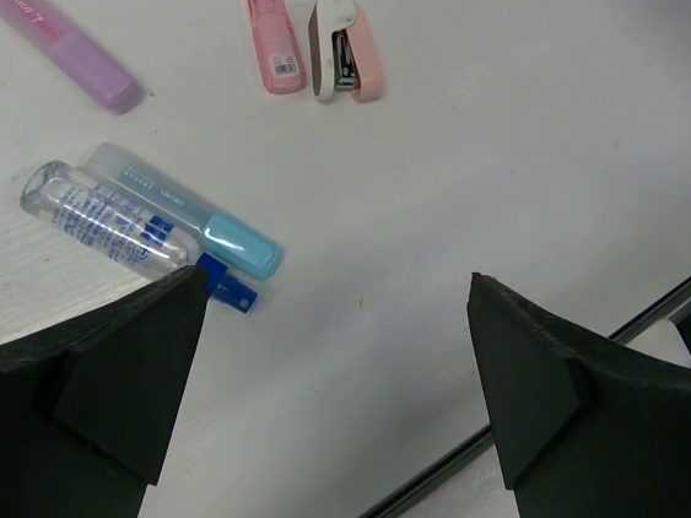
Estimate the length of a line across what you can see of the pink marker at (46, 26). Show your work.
Actual size ≈ 2.3 cm
Endpoints: (33, 43), (59, 12)
Apparent size = √((59 − 33)² + (43 − 12)²) = 40 px
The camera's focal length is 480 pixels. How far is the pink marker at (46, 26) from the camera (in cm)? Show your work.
Distance from the camera = focal length × actual size ÷ apparent size = 480 × 2.3 ÷ 40 = 27.6 cm
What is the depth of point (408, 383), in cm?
30.0
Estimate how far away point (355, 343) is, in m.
0.30
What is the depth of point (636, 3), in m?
0.40
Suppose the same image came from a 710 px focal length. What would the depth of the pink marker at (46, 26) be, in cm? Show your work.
Distance from the camera = focal length × actual size ÷ apparent size = 710 × 2.3 ÷ 40 = 40.8 cm
